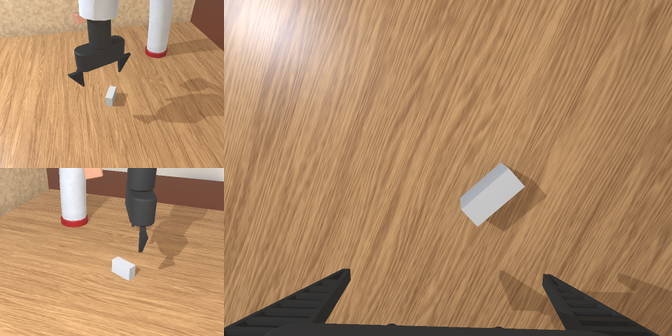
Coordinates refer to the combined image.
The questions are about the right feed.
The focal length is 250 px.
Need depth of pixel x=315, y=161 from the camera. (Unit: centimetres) About 24.3 centimetres.
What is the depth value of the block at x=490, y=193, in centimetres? The depth is 21.3 centimetres.
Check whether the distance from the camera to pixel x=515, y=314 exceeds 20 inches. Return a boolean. False
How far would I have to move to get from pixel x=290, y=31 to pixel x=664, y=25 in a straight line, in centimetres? Approximately 33.1 centimetres.
